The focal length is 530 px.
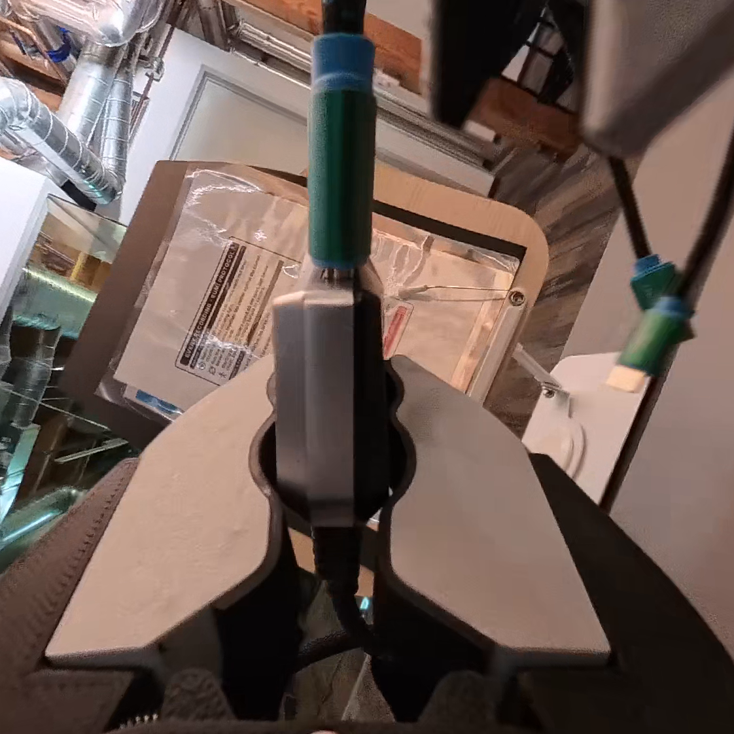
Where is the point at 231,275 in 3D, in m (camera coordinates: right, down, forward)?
(-0.121, -0.078, 0.469)

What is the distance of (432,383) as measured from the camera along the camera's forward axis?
0.116 metres

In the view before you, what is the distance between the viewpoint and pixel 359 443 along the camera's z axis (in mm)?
83

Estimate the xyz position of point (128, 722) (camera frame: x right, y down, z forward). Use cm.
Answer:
(-2.7, 4.0, 5.5)

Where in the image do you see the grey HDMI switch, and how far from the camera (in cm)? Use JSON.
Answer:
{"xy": [311, 410], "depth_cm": 8.1}

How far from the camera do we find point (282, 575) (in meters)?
0.074

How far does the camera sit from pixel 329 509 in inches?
3.28

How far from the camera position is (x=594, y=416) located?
494 mm

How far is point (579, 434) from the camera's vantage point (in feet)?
1.615

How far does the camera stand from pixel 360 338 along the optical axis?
3.27 inches

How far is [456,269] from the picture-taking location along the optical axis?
44.0cm
